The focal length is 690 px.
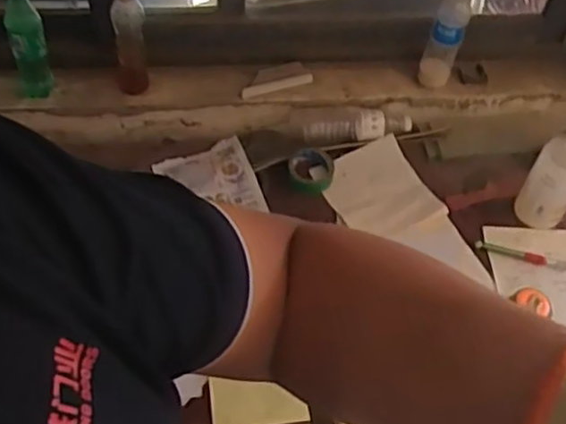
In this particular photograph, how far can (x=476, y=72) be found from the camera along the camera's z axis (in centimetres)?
150.9

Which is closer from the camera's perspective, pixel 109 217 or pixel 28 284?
pixel 28 284

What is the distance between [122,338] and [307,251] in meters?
0.136

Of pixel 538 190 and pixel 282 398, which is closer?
pixel 282 398

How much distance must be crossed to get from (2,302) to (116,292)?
2.17 inches

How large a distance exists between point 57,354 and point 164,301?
0.068m

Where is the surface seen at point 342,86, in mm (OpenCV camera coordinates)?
(121, -254, 1394)

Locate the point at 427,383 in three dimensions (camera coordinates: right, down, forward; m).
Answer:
(0.065, 0.077, 0.314)

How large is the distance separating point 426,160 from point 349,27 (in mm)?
317

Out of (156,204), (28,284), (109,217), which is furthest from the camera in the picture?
(156,204)

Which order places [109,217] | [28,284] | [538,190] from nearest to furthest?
1. [28,284]
2. [109,217]
3. [538,190]

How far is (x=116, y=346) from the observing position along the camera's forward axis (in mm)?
260

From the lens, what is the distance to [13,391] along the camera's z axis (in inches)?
8.44

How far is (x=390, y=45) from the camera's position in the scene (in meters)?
1.433

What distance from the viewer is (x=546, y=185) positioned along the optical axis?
1.234 metres

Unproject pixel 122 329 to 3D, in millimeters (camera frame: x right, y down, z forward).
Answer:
(-62, 45, 267)

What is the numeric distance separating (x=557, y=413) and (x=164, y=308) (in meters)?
0.157

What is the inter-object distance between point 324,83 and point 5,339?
4.030 ft

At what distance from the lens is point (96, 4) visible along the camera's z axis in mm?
1450

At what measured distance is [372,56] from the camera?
145.3 cm

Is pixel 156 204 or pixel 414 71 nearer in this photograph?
pixel 156 204

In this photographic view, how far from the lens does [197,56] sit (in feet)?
4.698

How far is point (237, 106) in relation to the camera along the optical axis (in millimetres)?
1380
